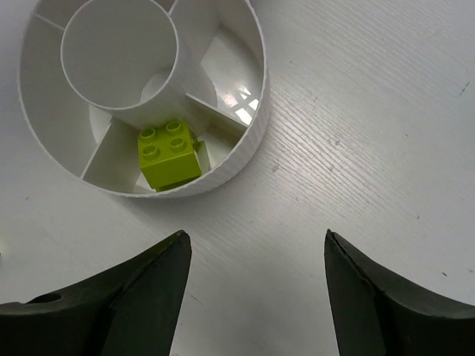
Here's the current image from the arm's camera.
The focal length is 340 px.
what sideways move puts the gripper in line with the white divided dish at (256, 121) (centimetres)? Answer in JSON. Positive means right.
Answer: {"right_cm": -0.3}
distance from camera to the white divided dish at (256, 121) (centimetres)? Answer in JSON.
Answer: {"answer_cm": 19.7}
